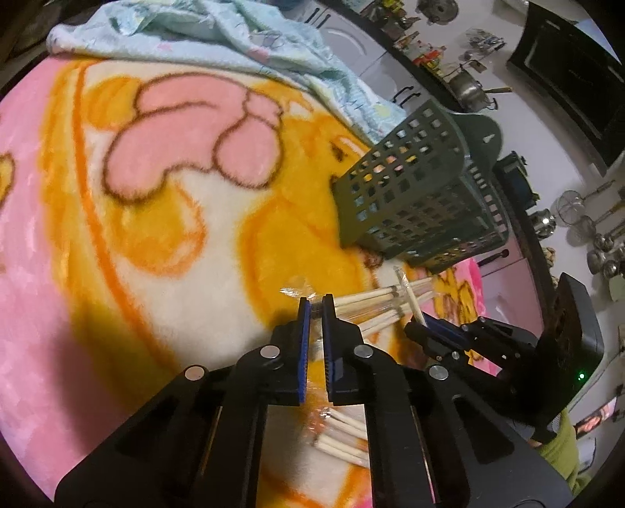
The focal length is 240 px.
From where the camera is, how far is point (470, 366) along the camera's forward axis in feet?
0.44

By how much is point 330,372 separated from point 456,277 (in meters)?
0.36

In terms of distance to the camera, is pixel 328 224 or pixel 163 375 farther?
pixel 328 224

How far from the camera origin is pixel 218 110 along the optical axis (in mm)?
166

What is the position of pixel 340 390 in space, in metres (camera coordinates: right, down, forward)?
(0.009, 0.044, 0.065)

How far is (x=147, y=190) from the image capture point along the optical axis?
10.9 cm

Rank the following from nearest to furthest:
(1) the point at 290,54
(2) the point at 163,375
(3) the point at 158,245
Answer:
1. (2) the point at 163,375
2. (3) the point at 158,245
3. (1) the point at 290,54

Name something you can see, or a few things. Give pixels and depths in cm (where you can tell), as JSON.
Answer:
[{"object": "basket", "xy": [410, 203], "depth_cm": 14.8}, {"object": "crumpled light blue towel", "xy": [234, 39]}]

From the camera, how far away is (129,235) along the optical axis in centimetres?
9.5

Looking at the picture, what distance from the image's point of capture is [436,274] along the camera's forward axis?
0.28 meters

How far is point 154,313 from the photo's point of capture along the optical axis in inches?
3.58

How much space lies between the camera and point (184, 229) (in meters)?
0.12

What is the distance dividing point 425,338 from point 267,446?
13.9cm

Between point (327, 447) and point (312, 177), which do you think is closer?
point (327, 447)

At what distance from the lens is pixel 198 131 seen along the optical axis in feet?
0.48

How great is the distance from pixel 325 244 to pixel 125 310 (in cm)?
13.8

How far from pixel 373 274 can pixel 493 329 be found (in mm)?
127

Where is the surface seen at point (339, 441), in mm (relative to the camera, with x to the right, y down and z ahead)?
(17, 122, 115)
